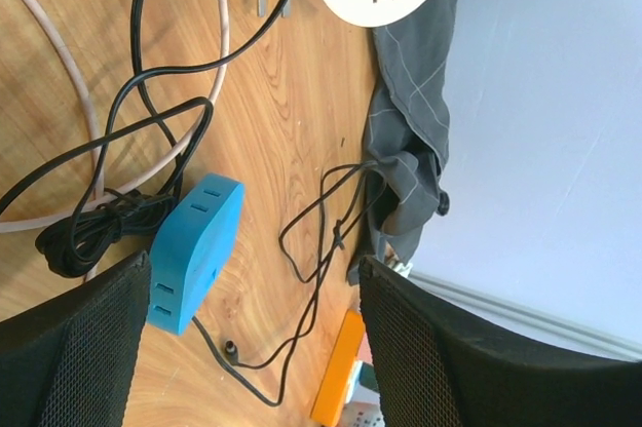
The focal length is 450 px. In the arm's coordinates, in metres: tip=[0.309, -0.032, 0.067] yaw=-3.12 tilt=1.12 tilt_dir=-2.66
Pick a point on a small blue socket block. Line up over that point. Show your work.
Small blue socket block: pixel (194, 241)
Where the gripper would land: (177, 235)
Gap right in the image ≈ 0.004 m
Gap up in the image ≈ -0.003 m
Image right, in the arm's axes = (cos(yaw), sin(yaw)) = (cos(-3.12), sin(-3.12)) = (-1.000, -0.022)
Image up, in the arm's axes = (-sin(yaw), cos(yaw)) = (0.022, -1.000)
Move = gap right × image right + gap up × image up = 0.004 × (-1.000, -0.022) + (-0.003) × (0.022, -1.000) = (-0.004, 0.003) m
Target = tip + move = (0.309, -0.032) + (-0.004, 0.003) = (0.305, -0.029) m
Distance to move = √((-0.004)² + 0.003²) = 0.005 m
Lined up before the move (within 0.02 m)? 0.005 < 0.02, so yes
